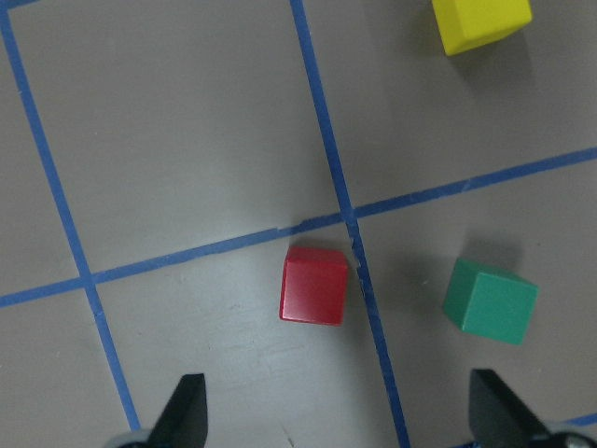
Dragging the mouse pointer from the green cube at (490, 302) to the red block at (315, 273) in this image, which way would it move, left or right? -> left
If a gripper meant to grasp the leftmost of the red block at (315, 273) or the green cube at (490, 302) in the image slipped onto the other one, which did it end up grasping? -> the green cube
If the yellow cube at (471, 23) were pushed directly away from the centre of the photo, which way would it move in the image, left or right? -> right
